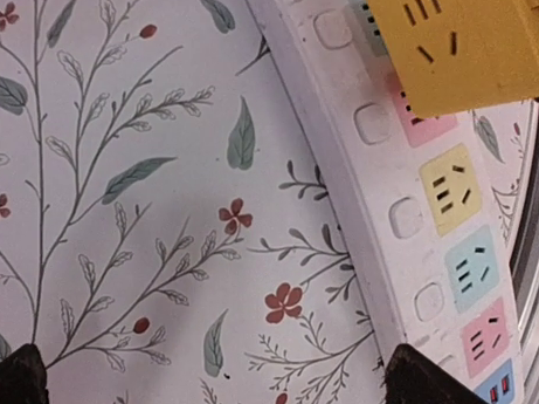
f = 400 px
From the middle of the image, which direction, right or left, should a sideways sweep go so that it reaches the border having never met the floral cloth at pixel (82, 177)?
Right
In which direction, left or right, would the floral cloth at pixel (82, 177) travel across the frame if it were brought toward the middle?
Right
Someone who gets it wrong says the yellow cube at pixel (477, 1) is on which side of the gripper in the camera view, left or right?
Left
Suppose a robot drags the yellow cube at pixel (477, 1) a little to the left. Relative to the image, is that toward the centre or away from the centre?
Toward the centre
